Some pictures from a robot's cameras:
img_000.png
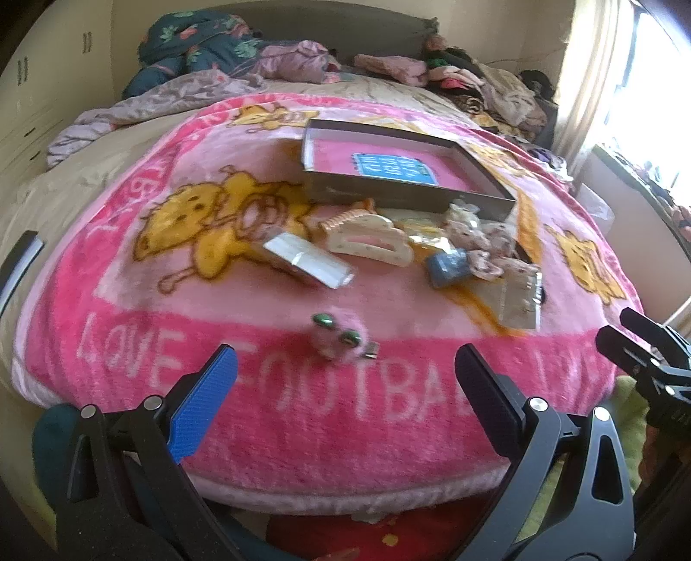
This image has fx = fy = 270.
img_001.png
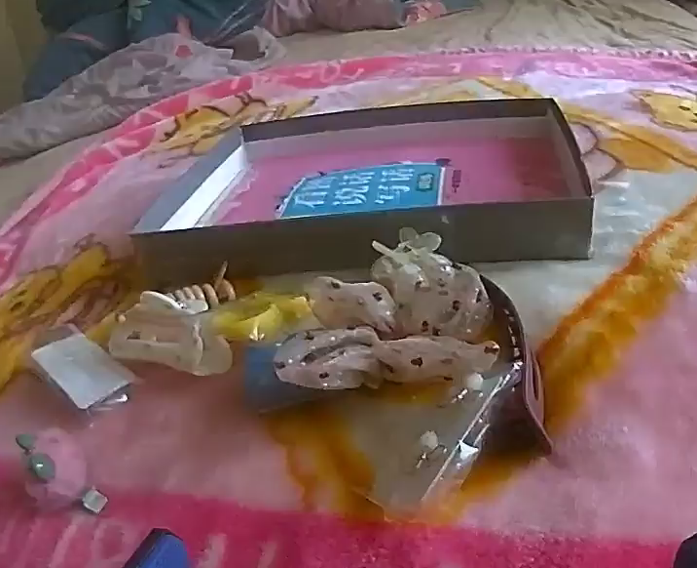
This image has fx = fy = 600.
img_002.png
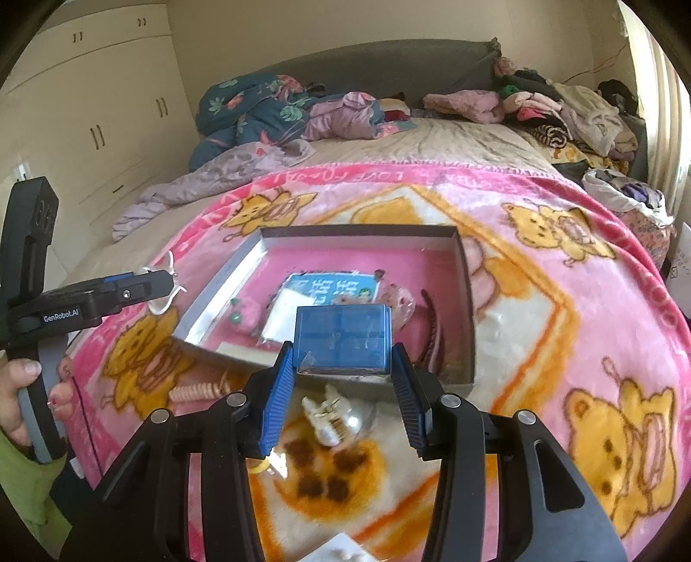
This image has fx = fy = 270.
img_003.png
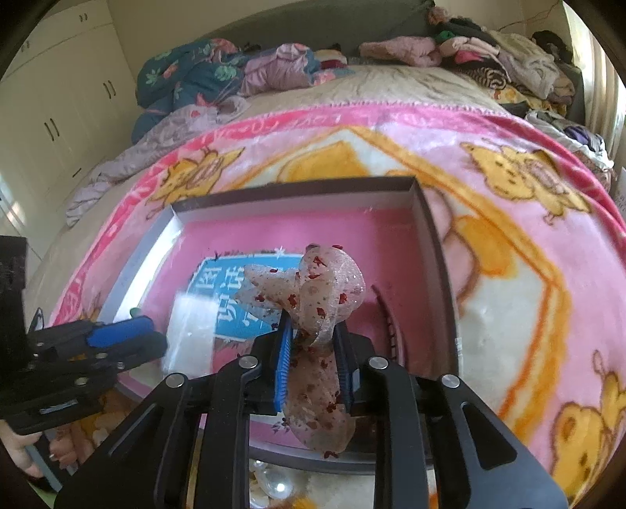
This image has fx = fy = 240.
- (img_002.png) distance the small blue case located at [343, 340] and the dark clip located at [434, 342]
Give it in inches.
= 4.9
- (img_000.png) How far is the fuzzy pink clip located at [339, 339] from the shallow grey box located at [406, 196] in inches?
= 7.9
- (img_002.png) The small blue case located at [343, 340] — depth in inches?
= 4.2
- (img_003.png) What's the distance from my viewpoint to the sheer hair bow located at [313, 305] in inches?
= 4.2
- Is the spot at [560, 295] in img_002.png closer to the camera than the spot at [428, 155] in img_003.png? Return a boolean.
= True
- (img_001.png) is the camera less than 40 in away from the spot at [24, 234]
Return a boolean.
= True
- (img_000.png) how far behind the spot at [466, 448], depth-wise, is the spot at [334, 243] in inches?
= 2.9
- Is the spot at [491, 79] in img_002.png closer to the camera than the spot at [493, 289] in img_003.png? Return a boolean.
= False
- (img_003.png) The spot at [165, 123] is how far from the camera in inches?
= 28.4
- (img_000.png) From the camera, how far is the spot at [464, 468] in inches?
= 6.1
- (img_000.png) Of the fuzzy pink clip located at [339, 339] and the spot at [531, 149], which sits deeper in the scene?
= spot at [531, 149]
